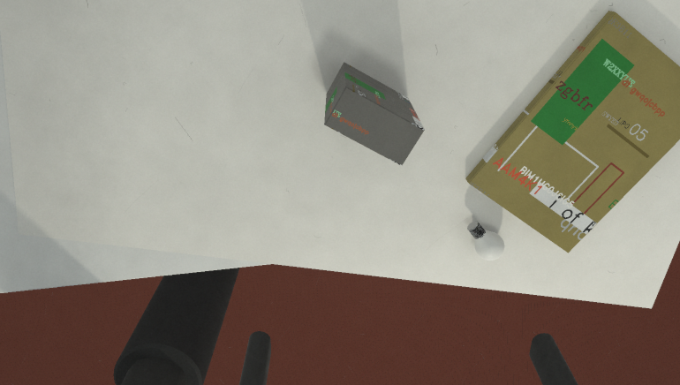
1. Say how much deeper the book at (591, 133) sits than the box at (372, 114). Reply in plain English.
From the viewpoint, the book at (591, 133) is farther than the box at (372, 114) by approximately 97 millimetres.
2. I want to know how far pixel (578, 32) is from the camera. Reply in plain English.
Along the camera's viewing axis, pixel (578, 32) is 452 millimetres out.
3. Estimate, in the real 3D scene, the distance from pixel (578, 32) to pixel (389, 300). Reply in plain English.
The distance from pixel (578, 32) to pixel (389, 300) is 1113 millimetres.
